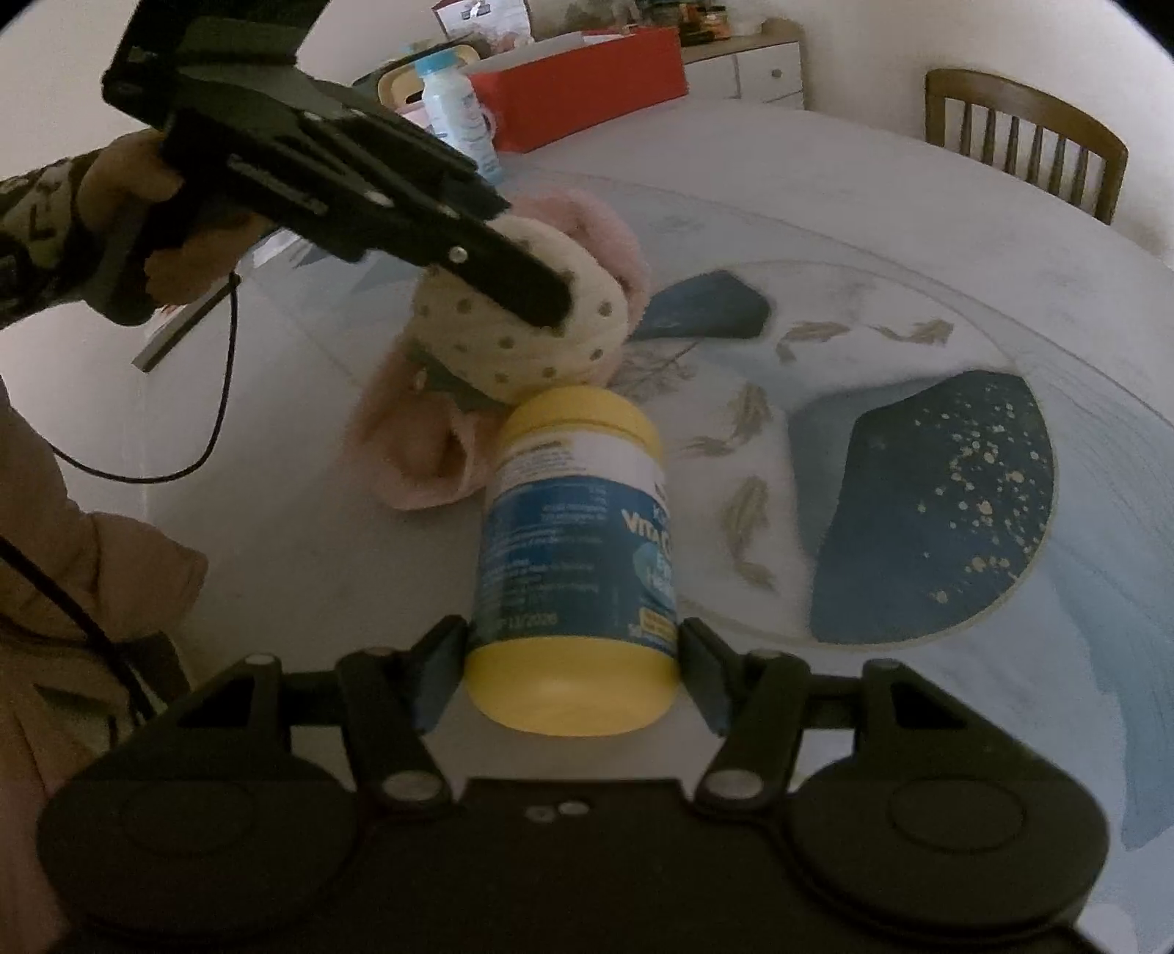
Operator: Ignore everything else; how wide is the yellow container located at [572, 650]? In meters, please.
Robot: A gripper closing on the yellow container located at [572, 650] needs an opening of about 0.049 meters.
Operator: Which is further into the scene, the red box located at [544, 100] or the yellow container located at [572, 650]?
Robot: Between the red box located at [544, 100] and the yellow container located at [572, 650], the greater distance from the camera belongs to the red box.
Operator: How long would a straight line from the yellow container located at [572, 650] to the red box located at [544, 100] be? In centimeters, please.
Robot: From the yellow container located at [572, 650] to the red box located at [544, 100] it is 63.8 centimeters.
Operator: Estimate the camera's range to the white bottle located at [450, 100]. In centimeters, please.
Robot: The estimated depth of the white bottle located at [450, 100] from the camera is 41.6 centimeters.
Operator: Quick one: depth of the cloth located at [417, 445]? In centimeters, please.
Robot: The cloth located at [417, 445] sits 23.1 centimeters from the camera.
